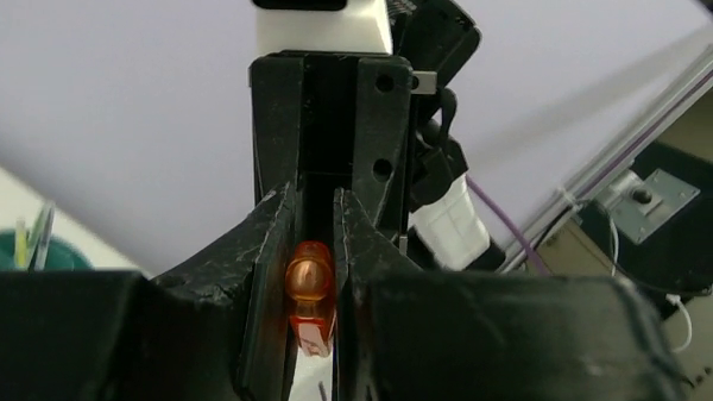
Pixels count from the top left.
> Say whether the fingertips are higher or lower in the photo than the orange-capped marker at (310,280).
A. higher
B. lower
A
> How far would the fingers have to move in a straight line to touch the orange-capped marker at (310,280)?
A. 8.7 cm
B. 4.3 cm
B
